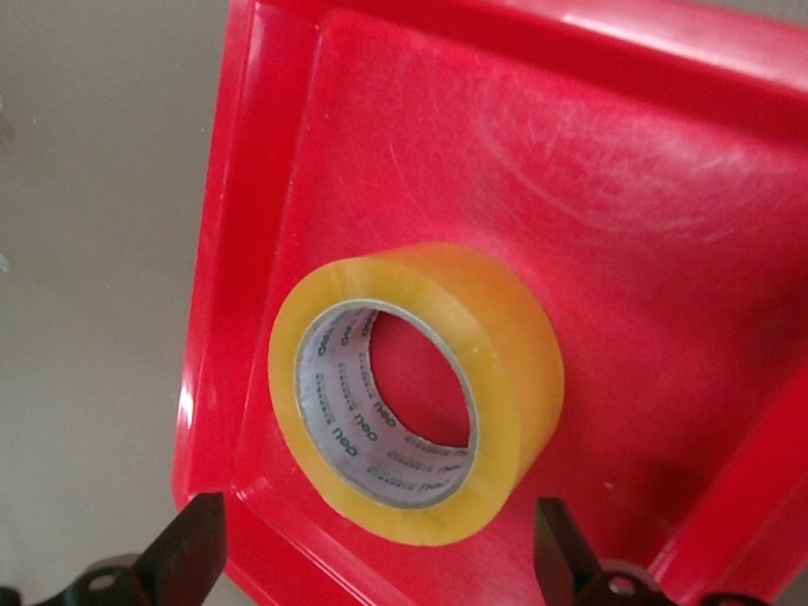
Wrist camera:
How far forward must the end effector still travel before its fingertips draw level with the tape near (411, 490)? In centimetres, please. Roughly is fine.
Around 4 centimetres to go.
